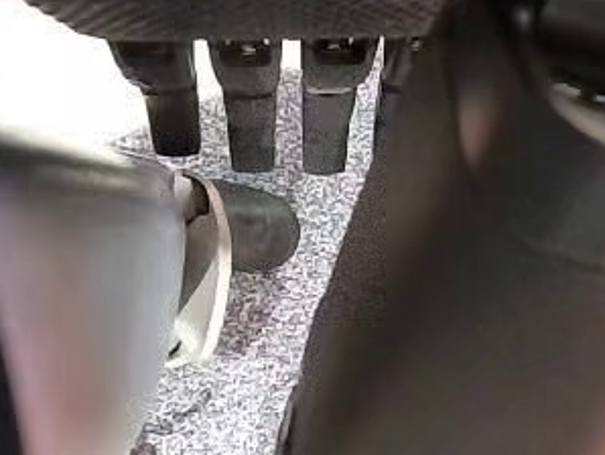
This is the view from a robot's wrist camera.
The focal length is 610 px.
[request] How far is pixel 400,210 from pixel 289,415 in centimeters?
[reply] 5.1 centimeters
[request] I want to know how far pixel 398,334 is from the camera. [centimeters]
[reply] 7.5 centimeters
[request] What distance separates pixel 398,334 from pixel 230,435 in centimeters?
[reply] 54.4 centimeters
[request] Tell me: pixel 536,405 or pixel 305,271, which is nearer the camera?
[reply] pixel 536,405
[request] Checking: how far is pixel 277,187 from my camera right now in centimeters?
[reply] 56.9 centimeters
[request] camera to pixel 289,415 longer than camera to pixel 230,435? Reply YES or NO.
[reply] NO
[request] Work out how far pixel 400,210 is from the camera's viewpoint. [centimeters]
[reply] 6.9 centimeters
